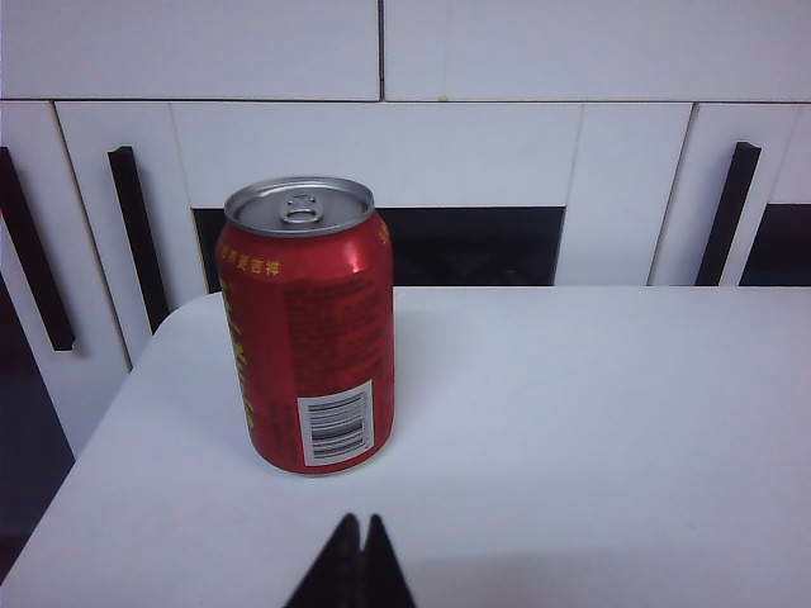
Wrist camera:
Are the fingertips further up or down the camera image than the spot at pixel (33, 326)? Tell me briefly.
In the camera image, the fingertips appear further down.

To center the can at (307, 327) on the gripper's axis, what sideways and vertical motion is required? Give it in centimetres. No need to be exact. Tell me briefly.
Go 3cm left and 3cm down.

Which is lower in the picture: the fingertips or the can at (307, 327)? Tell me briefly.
In the picture, the fingertips appear lower than the can at (307, 327).

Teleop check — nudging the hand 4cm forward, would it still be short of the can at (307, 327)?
yes

